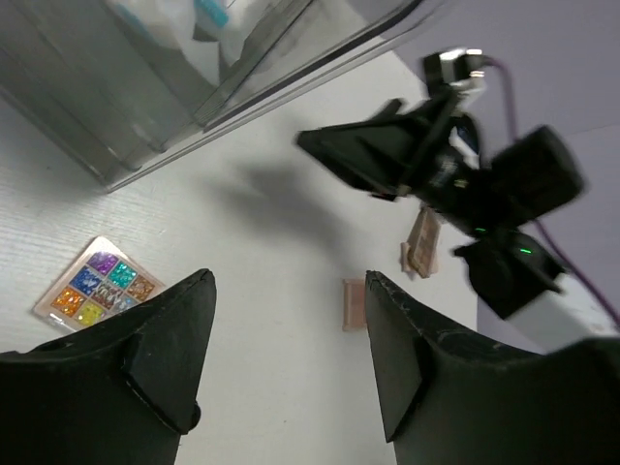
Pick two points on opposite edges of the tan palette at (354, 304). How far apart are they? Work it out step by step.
Actual size ≈ 6.8 cm
Edges: (354, 279), (354, 330)
Size in the image = 330 − 279 = 51 px
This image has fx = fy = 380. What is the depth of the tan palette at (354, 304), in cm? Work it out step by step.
Depth = focal length × actual size / size in the image = 380 × 6.8 / 51 = 50.7 cm
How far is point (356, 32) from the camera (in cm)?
13.6
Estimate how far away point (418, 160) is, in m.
0.310
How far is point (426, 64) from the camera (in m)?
0.362
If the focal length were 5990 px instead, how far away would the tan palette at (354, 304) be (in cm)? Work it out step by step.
Depth = focal length × actual size / size in the image = 5990 × 6.8 / 51 = 798.7 cm
